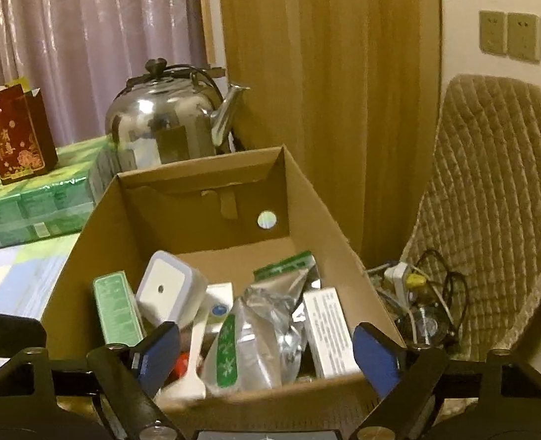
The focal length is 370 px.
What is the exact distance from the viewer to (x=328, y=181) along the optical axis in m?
0.86

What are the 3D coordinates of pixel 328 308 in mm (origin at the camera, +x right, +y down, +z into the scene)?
(44, 66, 274)

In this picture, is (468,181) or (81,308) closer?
(81,308)

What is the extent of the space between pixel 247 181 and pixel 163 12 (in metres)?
1.22

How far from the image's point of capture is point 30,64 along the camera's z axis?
1241 millimetres

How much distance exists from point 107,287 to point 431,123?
826mm

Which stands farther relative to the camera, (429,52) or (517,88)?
(429,52)

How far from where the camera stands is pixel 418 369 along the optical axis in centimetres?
7.9

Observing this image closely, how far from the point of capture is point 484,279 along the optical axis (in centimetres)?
62.2

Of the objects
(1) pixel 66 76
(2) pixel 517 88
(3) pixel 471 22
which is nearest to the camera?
(2) pixel 517 88

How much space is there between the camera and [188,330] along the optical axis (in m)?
0.32

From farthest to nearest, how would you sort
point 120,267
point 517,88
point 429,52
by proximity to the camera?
1. point 429,52
2. point 517,88
3. point 120,267

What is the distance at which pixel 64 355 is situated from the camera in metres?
0.22

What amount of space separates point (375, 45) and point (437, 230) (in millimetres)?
432

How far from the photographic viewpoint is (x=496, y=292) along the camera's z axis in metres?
0.58

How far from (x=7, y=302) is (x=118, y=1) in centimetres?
132.6

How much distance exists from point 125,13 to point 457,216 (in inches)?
55.24

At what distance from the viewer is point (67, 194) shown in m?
0.53

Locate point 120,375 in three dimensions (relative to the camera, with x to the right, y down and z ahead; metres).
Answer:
(-0.035, 0.036, 0.076)

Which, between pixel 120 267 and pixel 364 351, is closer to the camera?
pixel 364 351

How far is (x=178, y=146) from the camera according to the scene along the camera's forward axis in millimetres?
609

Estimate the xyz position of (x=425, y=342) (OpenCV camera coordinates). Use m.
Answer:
(0.314, 0.244, 0.677)

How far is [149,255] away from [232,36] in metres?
0.46
